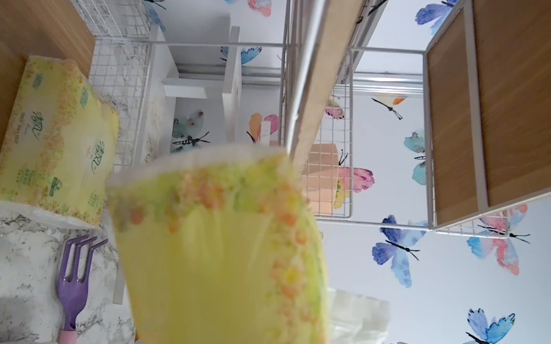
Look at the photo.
The camera is separated from the purple fork at pixel (x=75, y=286) by 34.9 centimetres.
Between the surface at (x=190, y=9) and the surface at (x=356, y=10), the one that comes first in depth is the surface at (x=356, y=10).
Between the surface at (x=466, y=253) and the purple fork at pixel (x=75, y=286), the distance is 75.1 centimetres.
